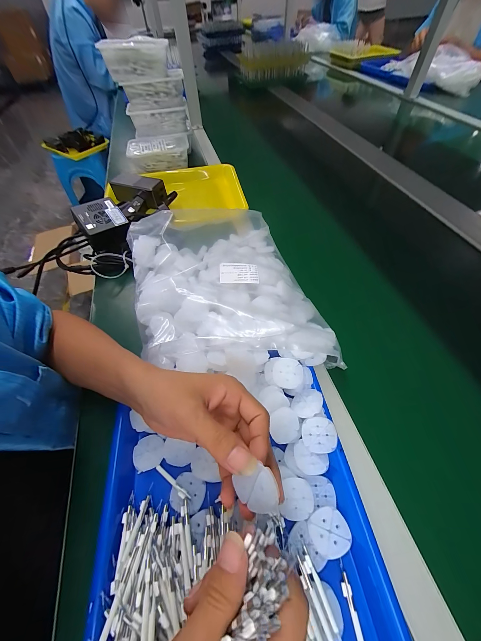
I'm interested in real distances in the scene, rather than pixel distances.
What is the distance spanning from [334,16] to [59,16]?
1.605m

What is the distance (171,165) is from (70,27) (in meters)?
1.464

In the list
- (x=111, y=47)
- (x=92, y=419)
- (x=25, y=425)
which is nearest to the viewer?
(x=25, y=425)

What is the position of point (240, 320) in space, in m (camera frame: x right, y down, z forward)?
(0.000, 0.000, 0.310)

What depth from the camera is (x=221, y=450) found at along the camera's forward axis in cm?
18.2

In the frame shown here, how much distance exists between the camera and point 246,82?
1.253 m

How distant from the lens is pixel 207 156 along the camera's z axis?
36.62 inches

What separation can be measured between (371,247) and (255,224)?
1407mm

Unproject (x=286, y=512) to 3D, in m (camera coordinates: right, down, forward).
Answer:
(0.045, 0.188, 0.243)

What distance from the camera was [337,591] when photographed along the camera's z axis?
0.218 metres

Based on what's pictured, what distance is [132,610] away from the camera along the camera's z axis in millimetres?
195

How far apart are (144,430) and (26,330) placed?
174 mm

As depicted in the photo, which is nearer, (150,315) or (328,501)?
(328,501)

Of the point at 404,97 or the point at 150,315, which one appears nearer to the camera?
the point at 150,315

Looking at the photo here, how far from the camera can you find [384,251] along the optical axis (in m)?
1.606

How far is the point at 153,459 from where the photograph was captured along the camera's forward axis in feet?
0.925

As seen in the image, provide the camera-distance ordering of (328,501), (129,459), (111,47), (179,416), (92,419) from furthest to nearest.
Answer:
1. (111,47)
2. (92,419)
3. (129,459)
4. (328,501)
5. (179,416)

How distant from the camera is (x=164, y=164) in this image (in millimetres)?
702

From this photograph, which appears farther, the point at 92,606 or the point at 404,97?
the point at 404,97

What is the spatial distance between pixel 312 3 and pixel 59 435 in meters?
2.698

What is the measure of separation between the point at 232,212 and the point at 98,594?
535mm

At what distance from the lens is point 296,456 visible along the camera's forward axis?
269mm

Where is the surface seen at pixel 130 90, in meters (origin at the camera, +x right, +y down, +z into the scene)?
(-0.304, -0.633, 0.681)
